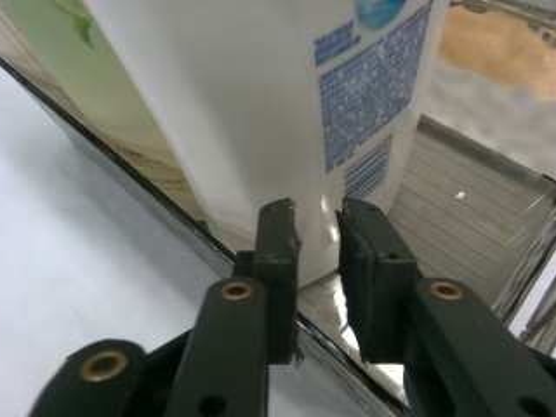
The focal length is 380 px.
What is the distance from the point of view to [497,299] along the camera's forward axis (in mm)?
168

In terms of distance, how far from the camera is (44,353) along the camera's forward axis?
0.596ft

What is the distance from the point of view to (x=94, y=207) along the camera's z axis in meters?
0.220

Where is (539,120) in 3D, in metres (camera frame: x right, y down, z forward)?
(0.124, -0.042, 0.176)

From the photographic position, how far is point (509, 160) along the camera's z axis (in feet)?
0.656

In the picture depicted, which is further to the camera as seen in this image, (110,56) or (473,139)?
(473,139)

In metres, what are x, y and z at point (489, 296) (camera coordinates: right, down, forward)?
(0.096, 0.040, 0.169)

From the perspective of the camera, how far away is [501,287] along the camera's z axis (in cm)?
17.0

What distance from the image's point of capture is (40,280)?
0.201m

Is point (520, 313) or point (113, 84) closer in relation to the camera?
point (113, 84)

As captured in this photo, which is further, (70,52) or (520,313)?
(520,313)

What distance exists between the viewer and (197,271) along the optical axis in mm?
193

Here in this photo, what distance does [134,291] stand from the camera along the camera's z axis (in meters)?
0.192

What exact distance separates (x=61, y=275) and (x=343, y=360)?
178 mm

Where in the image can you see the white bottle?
(282, 112)

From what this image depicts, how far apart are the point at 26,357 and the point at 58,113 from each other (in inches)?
4.66

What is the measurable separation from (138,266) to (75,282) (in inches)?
1.33

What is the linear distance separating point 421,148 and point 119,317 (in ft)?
0.601
